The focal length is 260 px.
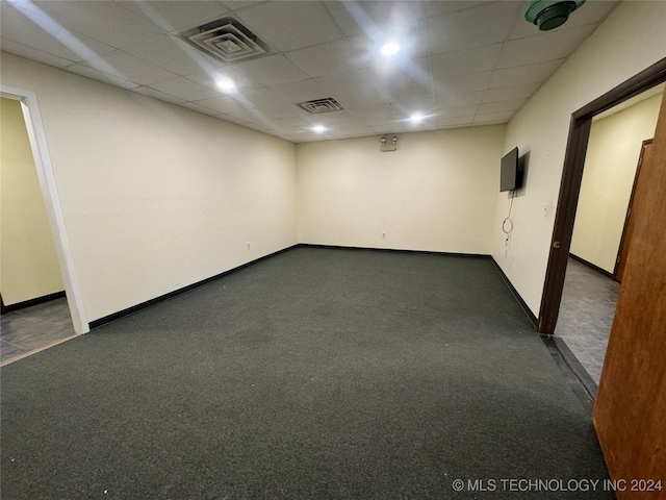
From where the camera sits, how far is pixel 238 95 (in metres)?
3.24

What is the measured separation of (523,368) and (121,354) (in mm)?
3535

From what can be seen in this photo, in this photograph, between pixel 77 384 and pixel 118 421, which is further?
pixel 77 384

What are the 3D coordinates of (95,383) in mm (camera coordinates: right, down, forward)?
(-1864, 1048, 2064)

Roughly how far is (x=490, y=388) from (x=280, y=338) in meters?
1.85

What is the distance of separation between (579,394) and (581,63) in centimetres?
264

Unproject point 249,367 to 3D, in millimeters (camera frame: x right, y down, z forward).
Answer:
(-709, 991, 2229)

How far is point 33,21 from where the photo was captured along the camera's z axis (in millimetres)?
1795

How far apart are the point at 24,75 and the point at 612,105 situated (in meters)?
4.74

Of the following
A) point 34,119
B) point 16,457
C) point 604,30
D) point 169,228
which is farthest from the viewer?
point 169,228

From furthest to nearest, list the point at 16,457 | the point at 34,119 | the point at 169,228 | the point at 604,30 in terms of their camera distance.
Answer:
the point at 169,228 → the point at 34,119 → the point at 604,30 → the point at 16,457

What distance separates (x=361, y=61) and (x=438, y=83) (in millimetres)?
1095

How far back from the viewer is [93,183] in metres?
2.80

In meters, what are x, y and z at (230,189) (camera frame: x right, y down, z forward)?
(-1.80, -1.07, 4.63)

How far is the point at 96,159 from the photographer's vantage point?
2.81 metres

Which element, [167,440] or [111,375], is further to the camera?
[111,375]

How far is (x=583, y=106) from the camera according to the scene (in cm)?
214

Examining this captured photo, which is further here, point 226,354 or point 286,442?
point 226,354

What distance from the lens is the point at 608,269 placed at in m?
4.38

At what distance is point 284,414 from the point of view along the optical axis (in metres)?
1.75

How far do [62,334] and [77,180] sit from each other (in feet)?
5.35

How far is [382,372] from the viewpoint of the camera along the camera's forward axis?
7.06ft

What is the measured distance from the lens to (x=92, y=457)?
4.87ft
